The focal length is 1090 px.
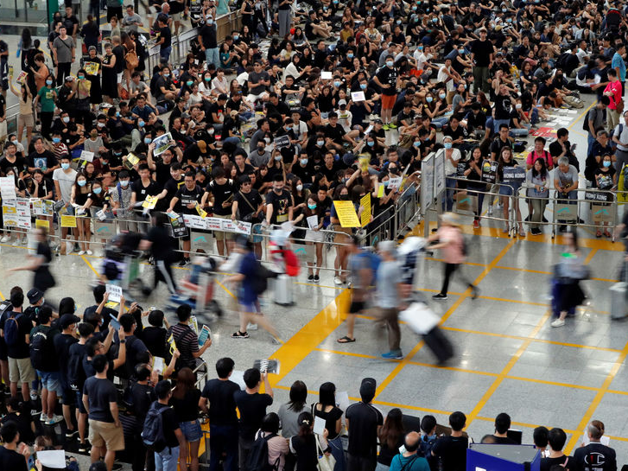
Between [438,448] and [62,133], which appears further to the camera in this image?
[62,133]

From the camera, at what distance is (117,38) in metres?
31.0

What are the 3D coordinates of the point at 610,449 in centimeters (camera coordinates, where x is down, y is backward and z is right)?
(244, -1236, 337)

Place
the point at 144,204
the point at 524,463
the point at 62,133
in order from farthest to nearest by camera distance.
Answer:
the point at 62,133, the point at 144,204, the point at 524,463

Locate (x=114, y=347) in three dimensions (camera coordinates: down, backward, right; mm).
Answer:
(1523, -14774, -2706)

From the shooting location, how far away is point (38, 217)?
21.8m

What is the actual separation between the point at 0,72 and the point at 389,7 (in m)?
15.4

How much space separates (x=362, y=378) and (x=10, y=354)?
5.24 m

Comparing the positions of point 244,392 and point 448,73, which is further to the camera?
point 448,73

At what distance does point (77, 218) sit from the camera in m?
21.2

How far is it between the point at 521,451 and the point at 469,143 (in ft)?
48.0

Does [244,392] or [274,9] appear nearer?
[244,392]

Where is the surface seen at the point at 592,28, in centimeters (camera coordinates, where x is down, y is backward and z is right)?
(-710, -3738, 957)

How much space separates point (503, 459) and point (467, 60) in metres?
22.8

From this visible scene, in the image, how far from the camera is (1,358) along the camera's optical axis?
53.4ft

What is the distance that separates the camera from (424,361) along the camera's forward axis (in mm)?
17271

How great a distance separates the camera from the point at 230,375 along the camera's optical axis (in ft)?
45.5

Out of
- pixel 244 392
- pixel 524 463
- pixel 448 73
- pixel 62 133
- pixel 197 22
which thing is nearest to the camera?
pixel 524 463

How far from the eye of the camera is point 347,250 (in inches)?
763

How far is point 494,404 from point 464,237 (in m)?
4.54

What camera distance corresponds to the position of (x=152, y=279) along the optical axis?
20.1m

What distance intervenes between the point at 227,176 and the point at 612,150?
8052 millimetres

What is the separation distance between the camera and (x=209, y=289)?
17854 millimetres
